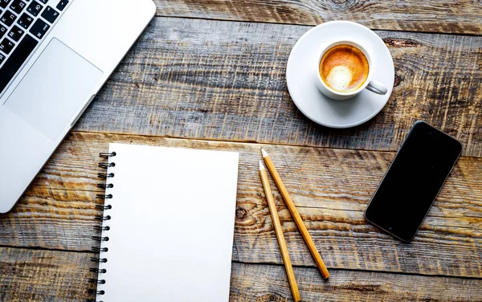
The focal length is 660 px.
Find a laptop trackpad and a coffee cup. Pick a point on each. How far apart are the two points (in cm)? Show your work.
Laptop trackpad: pixel (54, 89), depth ≈ 78.5 cm
Coffee cup: pixel (345, 71), depth ≈ 78.0 cm
Gap across the image ≈ 34.7 cm
Depth gap = 78.5 − 78.0 = 0.5 cm
Distance = √(gap across the image² + depth gap²) = √(34.7² + 0.5²) = 34.7 cm
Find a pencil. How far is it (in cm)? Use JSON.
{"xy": [295, 214], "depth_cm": 80.1}
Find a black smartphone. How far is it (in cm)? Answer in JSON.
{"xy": [413, 181], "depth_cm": 79.9}
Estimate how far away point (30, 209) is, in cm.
80.9
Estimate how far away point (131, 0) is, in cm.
79.9
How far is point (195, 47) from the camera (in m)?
0.817
